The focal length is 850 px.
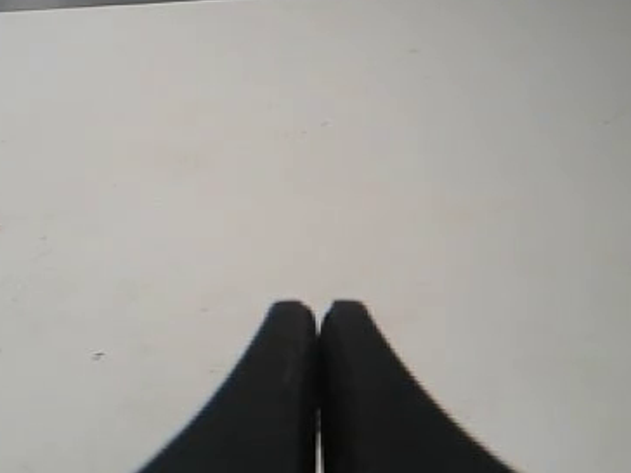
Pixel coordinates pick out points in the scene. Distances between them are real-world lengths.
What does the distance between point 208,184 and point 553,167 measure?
190mm

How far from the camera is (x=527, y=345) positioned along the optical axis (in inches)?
14.47

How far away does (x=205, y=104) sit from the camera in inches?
21.54

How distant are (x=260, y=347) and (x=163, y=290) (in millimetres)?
313

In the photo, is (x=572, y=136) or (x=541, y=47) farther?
(x=541, y=47)

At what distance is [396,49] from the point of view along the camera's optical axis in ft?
1.94

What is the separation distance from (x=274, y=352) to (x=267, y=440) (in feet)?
0.07

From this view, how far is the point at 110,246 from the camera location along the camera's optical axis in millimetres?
436

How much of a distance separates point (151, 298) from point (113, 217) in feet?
0.24

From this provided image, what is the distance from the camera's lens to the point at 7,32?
655 millimetres

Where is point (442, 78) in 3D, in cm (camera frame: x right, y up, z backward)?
(8.3, 10.3, -55.4)

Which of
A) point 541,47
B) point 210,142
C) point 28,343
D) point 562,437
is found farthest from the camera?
point 541,47

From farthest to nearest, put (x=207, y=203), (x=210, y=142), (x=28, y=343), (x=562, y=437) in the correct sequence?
1. (x=210, y=142)
2. (x=207, y=203)
3. (x=28, y=343)
4. (x=562, y=437)

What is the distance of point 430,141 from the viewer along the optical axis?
49.6 centimetres

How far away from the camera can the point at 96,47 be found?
625 mm

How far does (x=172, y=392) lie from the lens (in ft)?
1.18

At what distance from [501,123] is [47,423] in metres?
0.30

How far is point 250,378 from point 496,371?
0.28 meters

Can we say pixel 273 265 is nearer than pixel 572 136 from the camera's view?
Yes

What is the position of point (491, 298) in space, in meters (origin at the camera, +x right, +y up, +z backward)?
(0.080, -0.028, -0.391)

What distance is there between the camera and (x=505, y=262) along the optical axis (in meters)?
0.41

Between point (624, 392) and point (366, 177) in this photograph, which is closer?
point (624, 392)

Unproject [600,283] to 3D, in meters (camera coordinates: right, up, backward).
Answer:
(0.130, -0.021, -0.395)
